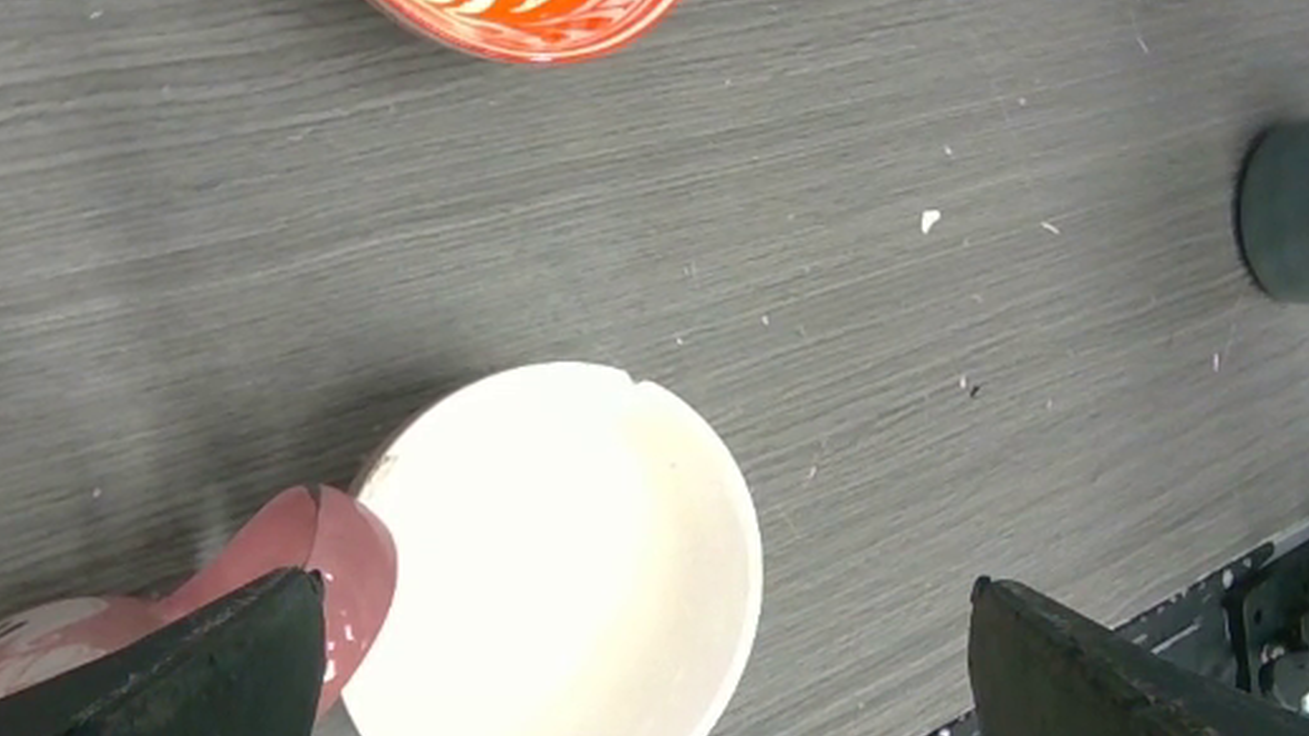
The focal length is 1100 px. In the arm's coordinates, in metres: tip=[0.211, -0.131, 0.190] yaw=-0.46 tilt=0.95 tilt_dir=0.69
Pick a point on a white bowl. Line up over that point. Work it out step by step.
White bowl: pixel (554, 491)
Spot straight below the gripper: (387, 521)
Gap right in the picture: about 0.061 m
Gap up in the picture: about 0.003 m
Picture right, in the arm's axes = (cos(yaw), sin(yaw)) = (cos(-0.46), sin(-0.46)) = (0.896, -0.444)
Picture up, in the arm's axes = (-sin(yaw), cos(yaw)) = (0.444, 0.896)
Move = gap right * picture right + gap up * picture up = 0.061 * (0.896, -0.444) + 0.003 * (0.444, 0.896) = (0.056, -0.024) m
Target = tip + move = (0.211, -0.131) + (0.056, -0.024) = (0.267, -0.155) m
Length of the move = sqrt(0.056^2 + (-0.024)^2) = 0.061 m
Lined up already (within 0.02 m)? 0.061 >= 0.02, so no
